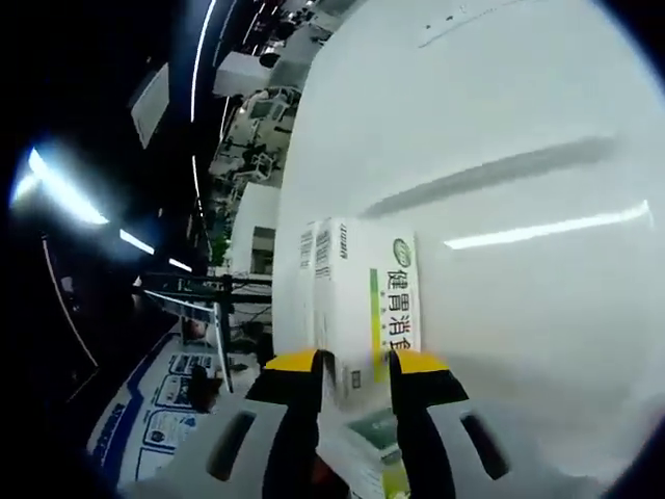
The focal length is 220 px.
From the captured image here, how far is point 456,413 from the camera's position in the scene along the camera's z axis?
5.2 cm

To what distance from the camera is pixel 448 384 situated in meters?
0.070
